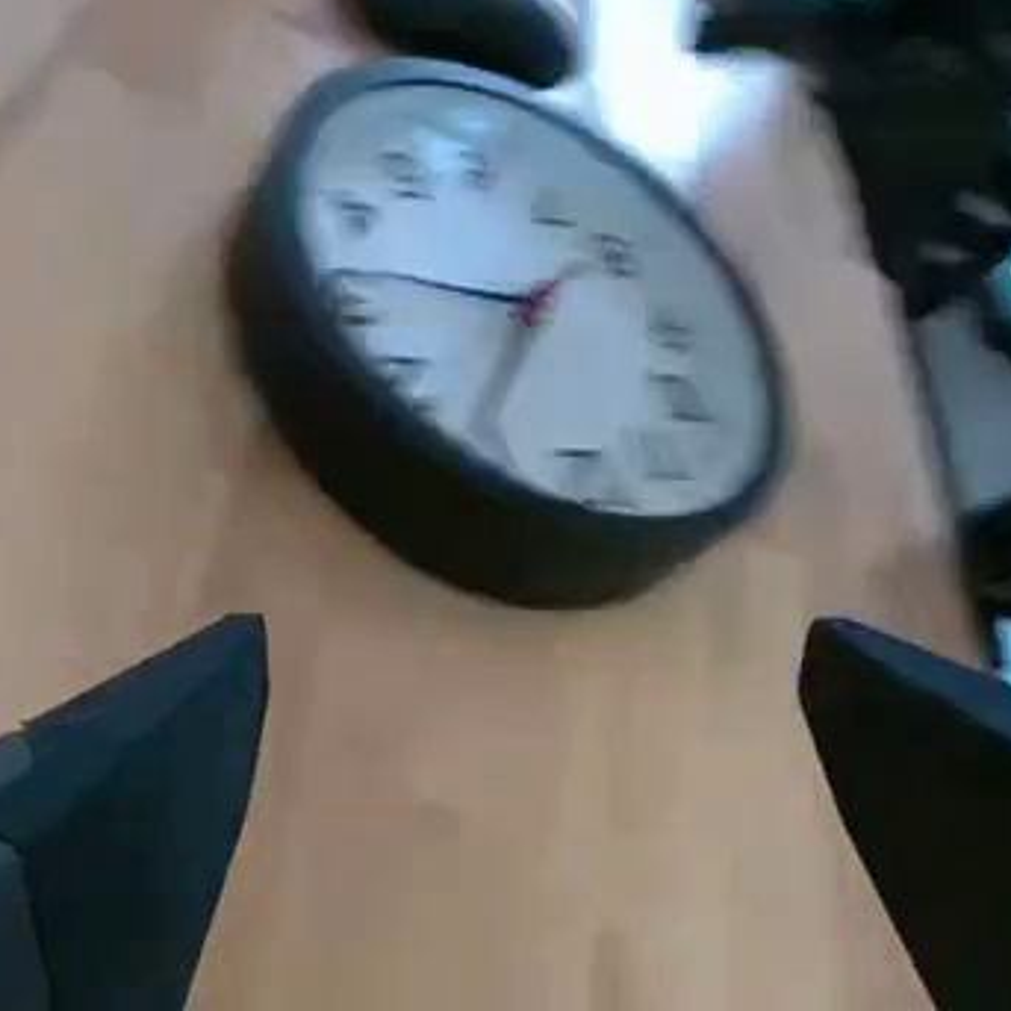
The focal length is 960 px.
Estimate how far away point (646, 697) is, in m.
0.290
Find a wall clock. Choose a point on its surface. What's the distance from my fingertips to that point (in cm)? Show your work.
Where the fingertips would meet: pixel (509, 657), depth ≈ 11.0 cm
Wall clock: pixel (502, 331), depth ≈ 28.6 cm
Ahead = object depth − fingertip depth = 28.6 − 11.0 = 17.6 cm
Right of the fingertips ≈ 1.4 cm
Down from the fingertips ≈ -6.6 cm
Distance = √(ahead² + right² + down²) = √(17.6² + 1.4² + (-6.6)²) = 18.8 cm
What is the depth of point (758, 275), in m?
0.455
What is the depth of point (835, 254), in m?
0.511
